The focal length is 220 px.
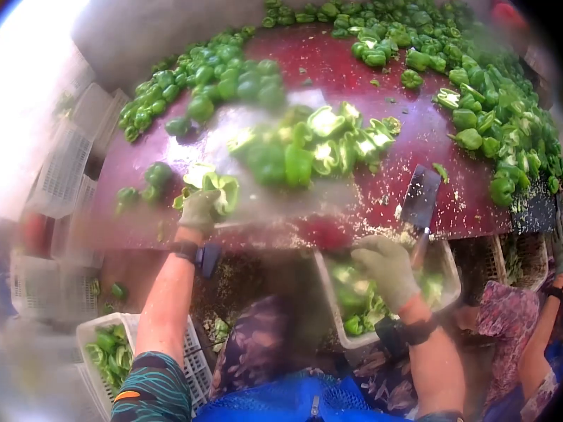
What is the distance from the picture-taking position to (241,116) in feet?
2.101

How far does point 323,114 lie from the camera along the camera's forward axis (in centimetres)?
52.9

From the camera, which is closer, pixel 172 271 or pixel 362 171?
pixel 172 271

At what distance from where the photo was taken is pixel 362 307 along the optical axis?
457mm

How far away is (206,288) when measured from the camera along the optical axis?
2.615 ft

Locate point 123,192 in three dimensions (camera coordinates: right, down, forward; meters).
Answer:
(-0.545, -0.076, 0.609)

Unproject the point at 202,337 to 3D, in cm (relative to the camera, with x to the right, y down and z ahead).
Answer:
(-30.0, 48.7, 69.3)

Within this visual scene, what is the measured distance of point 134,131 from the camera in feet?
2.352

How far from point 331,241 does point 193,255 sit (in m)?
0.301

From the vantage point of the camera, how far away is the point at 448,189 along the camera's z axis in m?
0.451

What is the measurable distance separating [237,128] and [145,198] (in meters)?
0.361

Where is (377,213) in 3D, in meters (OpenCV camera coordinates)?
(0.228, 0.004, 0.479)

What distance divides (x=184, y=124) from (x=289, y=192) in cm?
43.4

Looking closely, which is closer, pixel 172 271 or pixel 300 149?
pixel 172 271

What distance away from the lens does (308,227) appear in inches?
19.81

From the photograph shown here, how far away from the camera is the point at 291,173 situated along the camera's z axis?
48.6 cm

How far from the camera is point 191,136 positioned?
2.199 feet

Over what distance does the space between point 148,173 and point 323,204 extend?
20.43 inches

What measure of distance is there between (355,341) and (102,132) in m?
1.590

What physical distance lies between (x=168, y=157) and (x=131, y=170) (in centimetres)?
20.6
